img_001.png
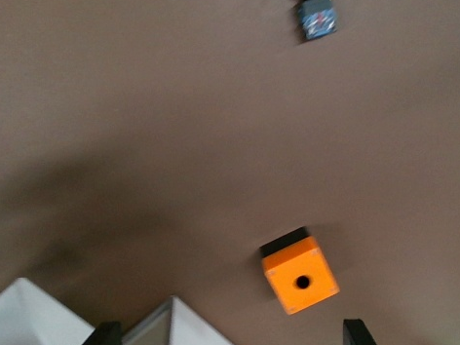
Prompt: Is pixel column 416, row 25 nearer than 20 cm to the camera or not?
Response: no

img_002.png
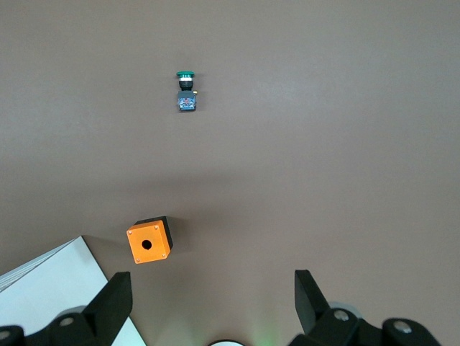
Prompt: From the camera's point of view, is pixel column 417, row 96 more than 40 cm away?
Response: yes

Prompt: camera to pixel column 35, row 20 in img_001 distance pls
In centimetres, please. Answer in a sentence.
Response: That's 42.8 cm.

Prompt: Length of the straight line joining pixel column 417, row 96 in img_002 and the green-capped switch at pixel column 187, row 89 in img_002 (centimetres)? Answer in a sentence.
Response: I'd say 49.1 cm.

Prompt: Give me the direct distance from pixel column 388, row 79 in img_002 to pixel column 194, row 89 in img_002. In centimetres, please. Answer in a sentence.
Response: I get 41.7 cm.

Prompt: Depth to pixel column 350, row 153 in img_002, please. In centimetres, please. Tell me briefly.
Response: 61.6 cm or so.

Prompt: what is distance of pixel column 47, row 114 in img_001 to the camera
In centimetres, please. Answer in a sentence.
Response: It's 45.9 cm away.

